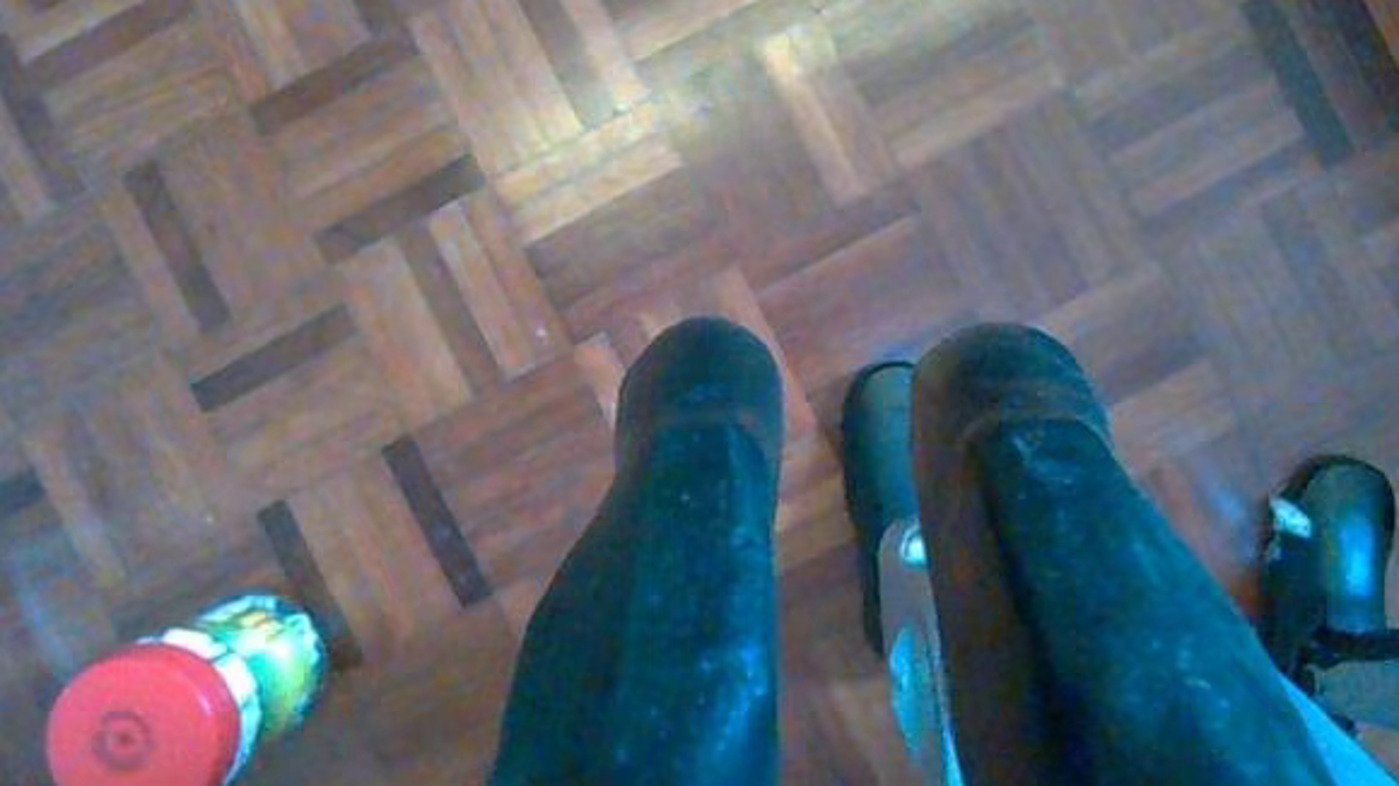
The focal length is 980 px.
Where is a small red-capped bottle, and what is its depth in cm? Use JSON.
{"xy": [165, 719], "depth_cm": 55.2}
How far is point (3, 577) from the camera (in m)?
0.687
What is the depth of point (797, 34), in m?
0.664
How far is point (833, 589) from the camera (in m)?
0.661
